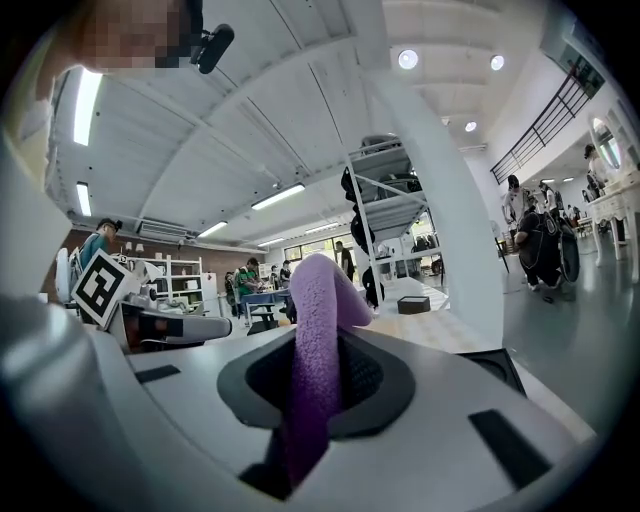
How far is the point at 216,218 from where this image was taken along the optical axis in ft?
11.673

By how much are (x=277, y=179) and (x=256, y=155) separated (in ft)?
1.793

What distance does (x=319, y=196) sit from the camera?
11.655 ft

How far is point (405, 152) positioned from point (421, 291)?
130.1 centimetres

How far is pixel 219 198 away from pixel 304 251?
2570 millimetres

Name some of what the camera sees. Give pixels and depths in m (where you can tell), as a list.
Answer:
- box (495, 367)
- cloth (318, 330): 0.082 m

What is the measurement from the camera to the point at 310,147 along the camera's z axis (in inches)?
81.38

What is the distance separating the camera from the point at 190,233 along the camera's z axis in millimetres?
3615

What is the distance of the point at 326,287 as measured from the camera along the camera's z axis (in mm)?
103

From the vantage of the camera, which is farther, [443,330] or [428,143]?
[428,143]

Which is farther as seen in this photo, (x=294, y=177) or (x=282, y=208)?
(x=282, y=208)

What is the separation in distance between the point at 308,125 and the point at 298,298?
7.632 feet

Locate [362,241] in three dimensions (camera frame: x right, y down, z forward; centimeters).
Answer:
(30.0, -6.8, 106.8)

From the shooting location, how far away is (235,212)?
11.183ft

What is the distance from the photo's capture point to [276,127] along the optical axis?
1.617 metres

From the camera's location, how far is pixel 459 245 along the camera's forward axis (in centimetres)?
63.3

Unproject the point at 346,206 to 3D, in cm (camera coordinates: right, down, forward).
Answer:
(72.0, -125.0, 413.5)

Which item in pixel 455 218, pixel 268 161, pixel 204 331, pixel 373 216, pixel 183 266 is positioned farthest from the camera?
pixel 183 266
